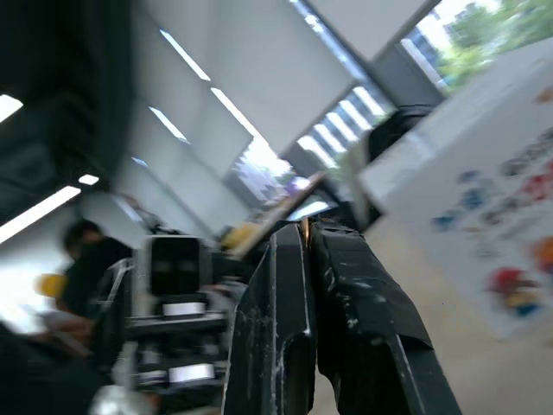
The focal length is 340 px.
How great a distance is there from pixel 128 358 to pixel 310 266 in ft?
0.419

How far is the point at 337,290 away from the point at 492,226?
0.584 ft

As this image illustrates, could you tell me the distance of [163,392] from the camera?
0.155 meters

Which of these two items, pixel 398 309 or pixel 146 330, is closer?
pixel 398 309

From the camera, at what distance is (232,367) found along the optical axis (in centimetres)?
6.1

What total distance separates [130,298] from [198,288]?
0.041 metres

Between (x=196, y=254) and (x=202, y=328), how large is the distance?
0.199 ft

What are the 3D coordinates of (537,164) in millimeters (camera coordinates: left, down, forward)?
(-144, -24, 186)

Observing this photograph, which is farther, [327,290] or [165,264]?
[165,264]

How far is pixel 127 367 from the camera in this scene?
0.160m

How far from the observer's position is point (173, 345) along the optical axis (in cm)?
16.8

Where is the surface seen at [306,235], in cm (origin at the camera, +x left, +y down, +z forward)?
(-0.8, 0.7, 8.9)

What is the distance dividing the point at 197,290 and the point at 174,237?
0.037 meters

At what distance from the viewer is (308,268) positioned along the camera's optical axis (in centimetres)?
7.1

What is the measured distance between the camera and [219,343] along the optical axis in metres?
0.173

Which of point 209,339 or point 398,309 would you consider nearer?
point 398,309

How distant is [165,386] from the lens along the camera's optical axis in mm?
155

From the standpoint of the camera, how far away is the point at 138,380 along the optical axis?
0.154m

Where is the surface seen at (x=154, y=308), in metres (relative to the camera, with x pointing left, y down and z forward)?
(0.068, 0.057, 0.196)

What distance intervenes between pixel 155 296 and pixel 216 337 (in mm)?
52

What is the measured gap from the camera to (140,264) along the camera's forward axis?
0.687ft
